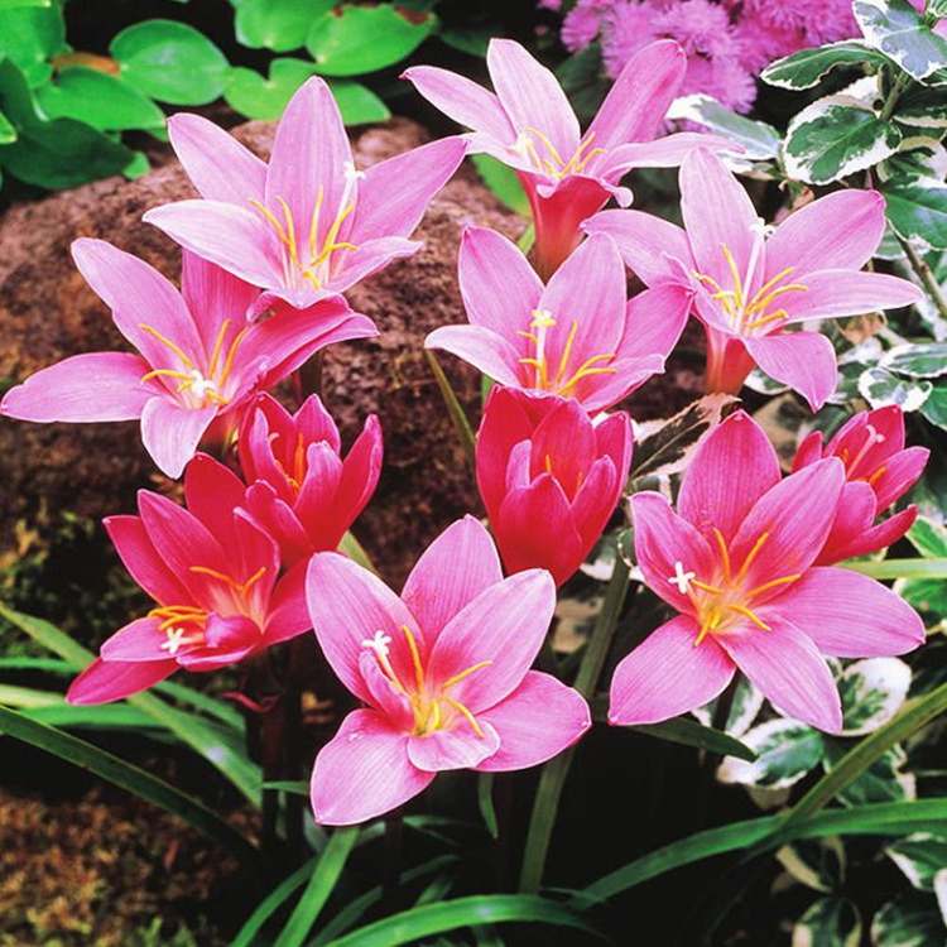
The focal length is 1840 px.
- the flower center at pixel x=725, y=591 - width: 2.2 centimetres
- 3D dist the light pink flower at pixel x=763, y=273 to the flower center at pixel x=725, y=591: 7.0 centimetres
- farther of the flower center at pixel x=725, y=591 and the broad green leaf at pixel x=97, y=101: the broad green leaf
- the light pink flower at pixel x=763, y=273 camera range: 38.6 centimetres
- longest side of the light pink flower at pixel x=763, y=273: 6.7 centimetres
